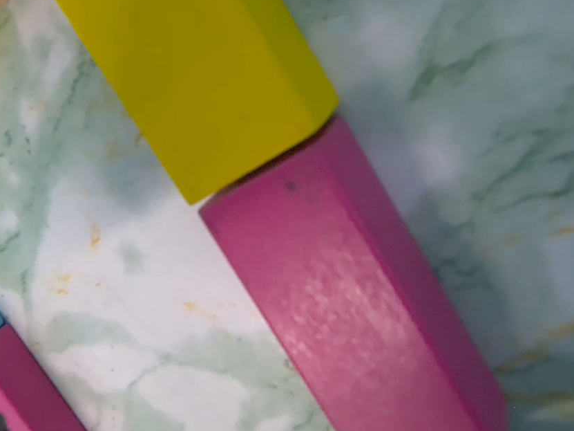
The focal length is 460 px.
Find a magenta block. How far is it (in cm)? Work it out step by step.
Location: (358, 299)
Endpoints: (296, 368), (437, 279)
Size in the image = √((437 - 296)² + (368 - 279)²) = 167 px
Actual size ≈ 3.0 cm
Depth = focal length × actual size / size in the image = 460 × 3.0 / 167 = 8.3 cm
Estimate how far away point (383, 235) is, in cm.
7.6
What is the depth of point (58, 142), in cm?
11.7
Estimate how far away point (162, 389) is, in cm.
13.7
